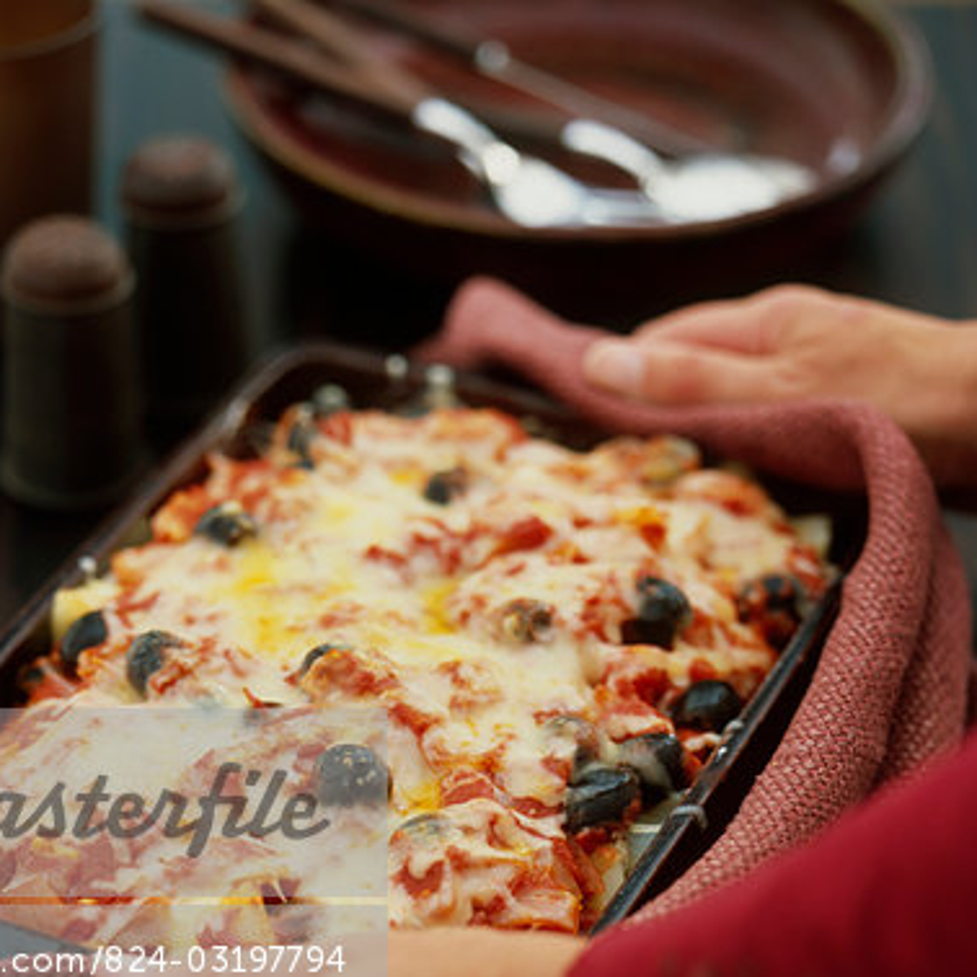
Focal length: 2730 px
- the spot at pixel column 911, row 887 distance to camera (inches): 18.4
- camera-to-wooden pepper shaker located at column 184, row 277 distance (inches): 29.7
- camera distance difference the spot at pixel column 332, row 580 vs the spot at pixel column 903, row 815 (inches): 5.8
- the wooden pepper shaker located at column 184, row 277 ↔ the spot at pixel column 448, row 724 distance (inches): 8.8
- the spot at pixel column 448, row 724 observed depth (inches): 22.9
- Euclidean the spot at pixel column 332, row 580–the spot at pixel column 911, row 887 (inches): 7.7
